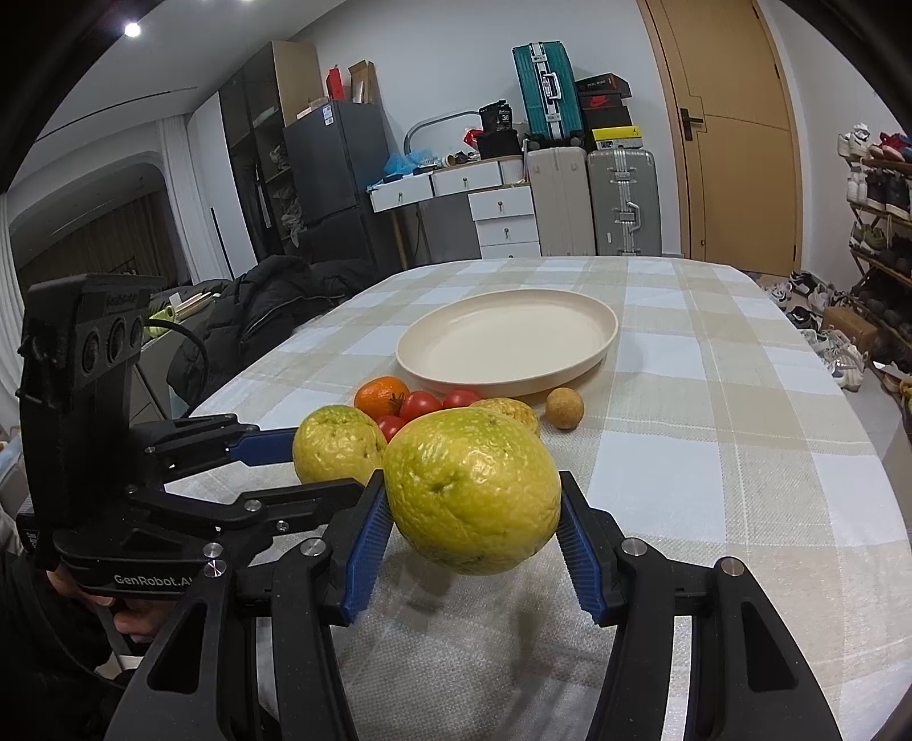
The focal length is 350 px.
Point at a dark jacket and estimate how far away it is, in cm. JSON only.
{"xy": [256, 308], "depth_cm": 77.3}
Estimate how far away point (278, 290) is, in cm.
83.9
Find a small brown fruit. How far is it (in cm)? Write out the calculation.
Position in the image: (564, 407)
Endpoints: (564, 387), (564, 430)
Size in pixels = 430 - 387 = 43 px
True size ≈ 2.8 cm
Depth = focal length × true size / size in pixels = 350 × 2.8 / 43 = 22.8 cm
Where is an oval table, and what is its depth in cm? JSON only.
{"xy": [713, 399], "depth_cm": 21.6}
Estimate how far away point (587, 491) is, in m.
0.180
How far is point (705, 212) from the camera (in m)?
1.389
